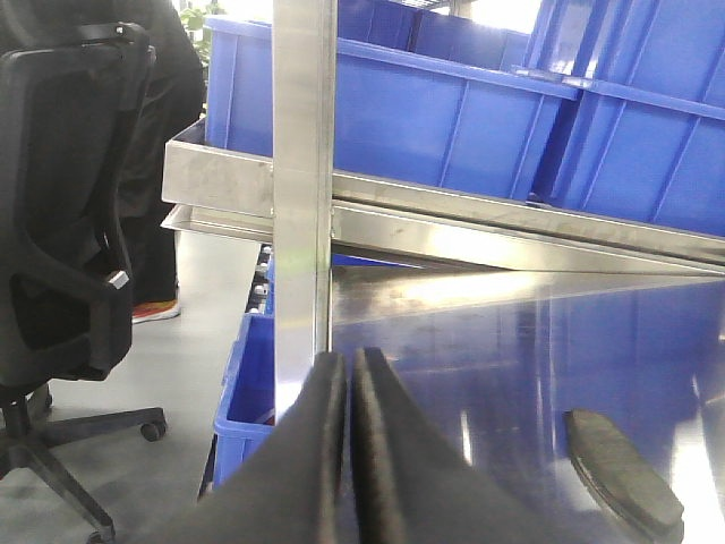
Input: How far is the black office chair at <69, 205> from me, looking through this camera?
Output: 107.4 cm
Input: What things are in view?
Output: A black office chair, blue plastic bins, metal shelving, part of a standing person, and a dark grey rounded object on a shiny surface.
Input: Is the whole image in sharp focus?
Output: No, the dark object at the bottom centre is blurry while the background is clearer.
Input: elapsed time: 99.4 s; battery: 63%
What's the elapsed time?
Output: The elapsed time is 99.4 s.
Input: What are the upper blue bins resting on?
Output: A metal shelf
Input: Compute the depth of point <48, 313> in camera coordinates.
Output: 103.7 cm
